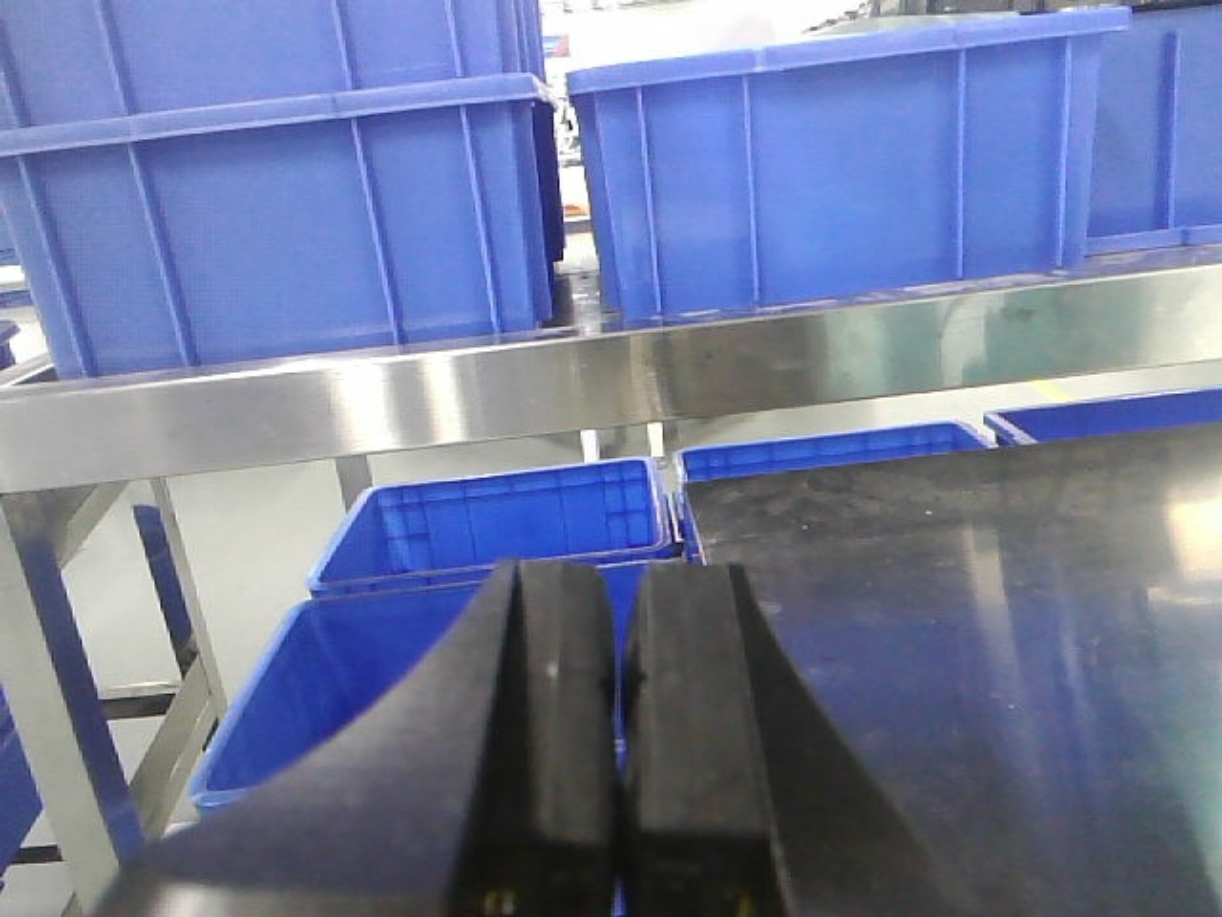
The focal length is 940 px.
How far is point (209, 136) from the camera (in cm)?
57.0
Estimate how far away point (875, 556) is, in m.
0.488
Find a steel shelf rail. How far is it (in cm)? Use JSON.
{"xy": [1135, 310], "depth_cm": 57.0}
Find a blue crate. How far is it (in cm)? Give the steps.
Location: (902, 153)
Endpoints: (591, 194), (1091, 128)
Size in the image = √((1091 − 591)² + (194 − 128)²) = 504 px
Actual size ≈ 32.3 cm
Depth = focal length × actual size ÷ size in the image = 940 × 32.3 ÷ 504 = 60.2 cm
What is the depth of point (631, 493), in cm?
132.9
